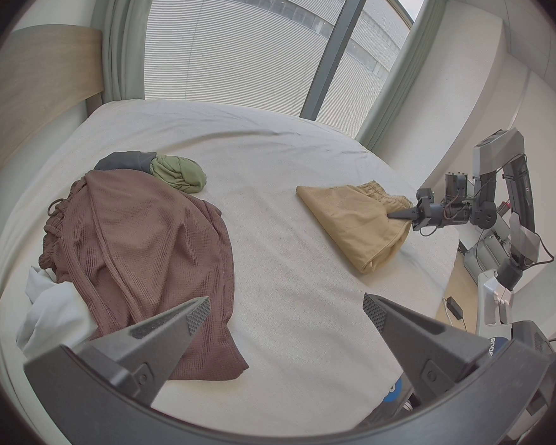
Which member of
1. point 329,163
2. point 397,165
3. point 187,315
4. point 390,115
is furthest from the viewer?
point 397,165

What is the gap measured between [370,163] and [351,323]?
39.63 inches

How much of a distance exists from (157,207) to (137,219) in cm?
3.7

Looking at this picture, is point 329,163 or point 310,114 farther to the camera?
point 310,114

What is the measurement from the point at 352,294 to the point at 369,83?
1.985 m

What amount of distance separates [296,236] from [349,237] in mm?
109

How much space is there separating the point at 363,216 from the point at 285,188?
8.20 inches

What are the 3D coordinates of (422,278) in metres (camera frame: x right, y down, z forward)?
(0.400, 0.161, 0.347)

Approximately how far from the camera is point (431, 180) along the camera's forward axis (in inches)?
60.48

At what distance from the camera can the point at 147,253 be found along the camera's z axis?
0.165 metres

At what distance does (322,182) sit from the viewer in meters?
0.506

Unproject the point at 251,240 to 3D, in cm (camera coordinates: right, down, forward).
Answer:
(-4.7, 3.2, 28.7)

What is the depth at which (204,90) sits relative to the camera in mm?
899

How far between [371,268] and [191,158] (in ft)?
1.640

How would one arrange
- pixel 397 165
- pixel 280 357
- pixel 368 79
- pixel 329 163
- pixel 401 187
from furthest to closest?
pixel 397 165 → pixel 368 79 → pixel 401 187 → pixel 329 163 → pixel 280 357

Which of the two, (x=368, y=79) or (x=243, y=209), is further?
(x=368, y=79)

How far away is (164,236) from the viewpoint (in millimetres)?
189

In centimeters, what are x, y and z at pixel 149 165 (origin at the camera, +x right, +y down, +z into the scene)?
(-25.6, -11.0, 26.4)

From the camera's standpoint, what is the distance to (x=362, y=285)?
287 mm

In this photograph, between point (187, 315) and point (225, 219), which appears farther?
point (225, 219)

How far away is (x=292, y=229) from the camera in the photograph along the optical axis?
1.098 feet

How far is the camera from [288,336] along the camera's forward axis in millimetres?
195

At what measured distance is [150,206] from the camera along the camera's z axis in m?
0.209
